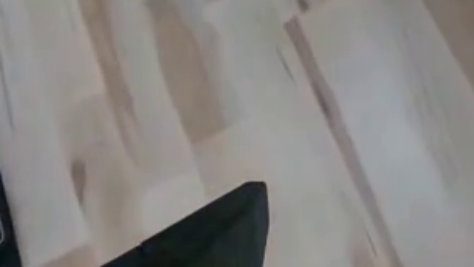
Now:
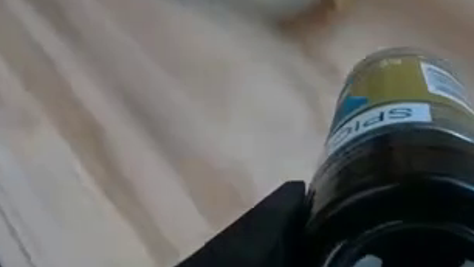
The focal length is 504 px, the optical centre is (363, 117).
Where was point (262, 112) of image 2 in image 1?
[251, 1]
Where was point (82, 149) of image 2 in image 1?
out of view
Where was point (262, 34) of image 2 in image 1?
out of view
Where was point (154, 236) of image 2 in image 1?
[112, 73]
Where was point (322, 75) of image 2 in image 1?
out of view
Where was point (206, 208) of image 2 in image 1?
[168, 66]
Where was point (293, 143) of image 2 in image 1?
[266, 39]
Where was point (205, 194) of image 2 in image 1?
[171, 54]
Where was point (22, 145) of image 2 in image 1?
out of view
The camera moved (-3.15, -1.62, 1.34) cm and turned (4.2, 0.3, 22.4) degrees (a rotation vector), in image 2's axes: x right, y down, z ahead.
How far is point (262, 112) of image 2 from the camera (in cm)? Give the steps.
In image 1: (251, 1)
Lens distortion: small
Without the rotation = (251, 1) rotated by (-4.2, -0.3, -22.4) degrees = (221, 89)
Shift in x = 221 - 262 = -41 px
Pixels from centre = 221 - 363 = -142 px
Depth = (focal length × move right - pixels from centre × move ahead) / shift = (504 × (-3.15) - (-142) × 1.34) / (-41) = (-1587.6 - (-190.28)) / (-41) = -1397.32 / (-41) = 34.1 cm
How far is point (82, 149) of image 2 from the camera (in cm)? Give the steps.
In image 1: out of view, so can't triangulate
Depth ≈ 36.7 cm
